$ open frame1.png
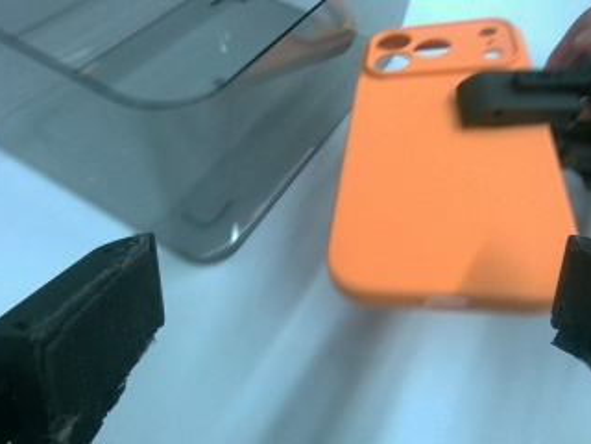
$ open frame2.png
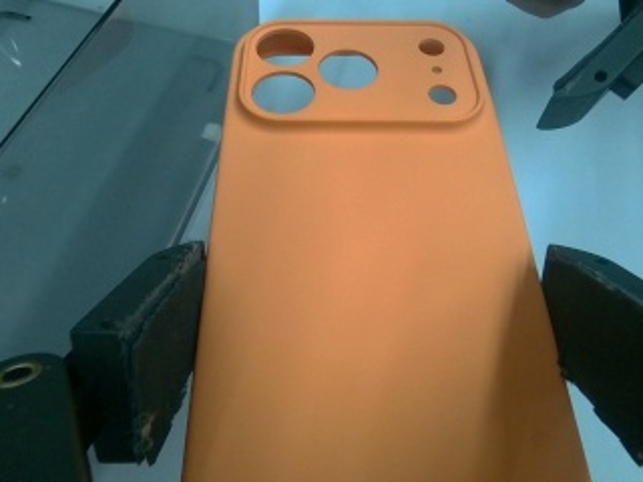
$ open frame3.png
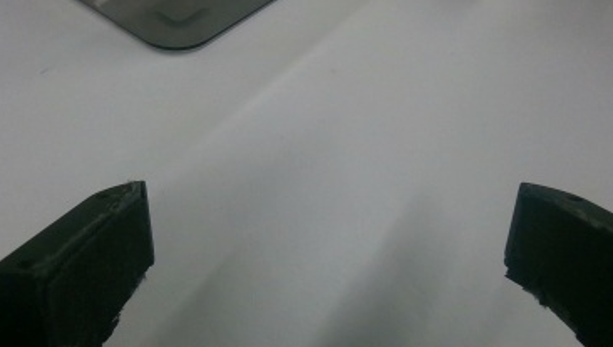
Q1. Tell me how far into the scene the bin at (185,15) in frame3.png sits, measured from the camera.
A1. 186 millimetres.

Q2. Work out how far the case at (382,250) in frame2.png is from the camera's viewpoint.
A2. 84 millimetres.

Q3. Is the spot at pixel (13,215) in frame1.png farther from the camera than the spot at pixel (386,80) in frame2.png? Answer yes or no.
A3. Yes.

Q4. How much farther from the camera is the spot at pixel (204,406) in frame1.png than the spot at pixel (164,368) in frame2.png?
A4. 91 millimetres.

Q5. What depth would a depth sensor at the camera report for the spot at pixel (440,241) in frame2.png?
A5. 85 millimetres.

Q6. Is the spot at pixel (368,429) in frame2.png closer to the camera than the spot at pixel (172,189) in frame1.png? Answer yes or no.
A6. Yes.

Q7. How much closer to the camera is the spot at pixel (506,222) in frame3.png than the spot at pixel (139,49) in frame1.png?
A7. 135 millimetres.

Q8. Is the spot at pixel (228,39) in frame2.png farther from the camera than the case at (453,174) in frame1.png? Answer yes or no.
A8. Yes.

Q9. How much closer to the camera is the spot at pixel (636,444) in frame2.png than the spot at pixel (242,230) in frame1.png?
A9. 137 millimetres.

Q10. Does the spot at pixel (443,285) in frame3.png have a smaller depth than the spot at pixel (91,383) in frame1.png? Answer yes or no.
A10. No.

